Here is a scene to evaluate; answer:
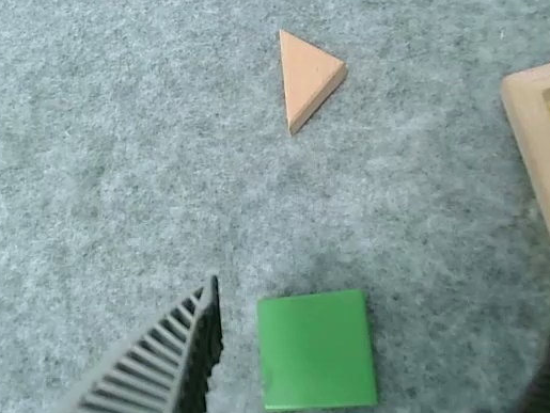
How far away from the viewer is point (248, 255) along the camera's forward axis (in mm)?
173

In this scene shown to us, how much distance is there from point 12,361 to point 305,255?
12.0cm

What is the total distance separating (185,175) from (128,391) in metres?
0.119

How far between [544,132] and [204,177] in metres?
0.118

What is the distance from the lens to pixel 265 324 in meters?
0.155

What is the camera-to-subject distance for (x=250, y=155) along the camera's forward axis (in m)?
0.188

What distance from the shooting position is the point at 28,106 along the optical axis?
8.83 inches

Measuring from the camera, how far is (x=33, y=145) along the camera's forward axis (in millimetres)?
216

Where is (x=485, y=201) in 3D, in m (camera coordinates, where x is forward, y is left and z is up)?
(0.159, -0.069, 0.002)

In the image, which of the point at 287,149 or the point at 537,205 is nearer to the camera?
the point at 537,205

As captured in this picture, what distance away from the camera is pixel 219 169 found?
189 mm

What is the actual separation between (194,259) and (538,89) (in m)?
0.129

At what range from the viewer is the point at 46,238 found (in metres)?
0.199

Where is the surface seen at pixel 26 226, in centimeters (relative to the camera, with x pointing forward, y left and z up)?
(20.3, 10.5, -0.9)

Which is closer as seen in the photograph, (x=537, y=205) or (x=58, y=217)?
(x=537, y=205)

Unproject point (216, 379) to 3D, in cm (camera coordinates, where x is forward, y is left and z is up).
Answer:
(16.1, 2.0, -5.9)

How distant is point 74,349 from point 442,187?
146mm

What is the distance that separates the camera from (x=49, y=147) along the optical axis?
0.214 meters

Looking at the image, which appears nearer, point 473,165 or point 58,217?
point 473,165

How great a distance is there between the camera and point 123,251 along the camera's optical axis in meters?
0.188

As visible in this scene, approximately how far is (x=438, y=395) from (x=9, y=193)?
18.9 centimetres
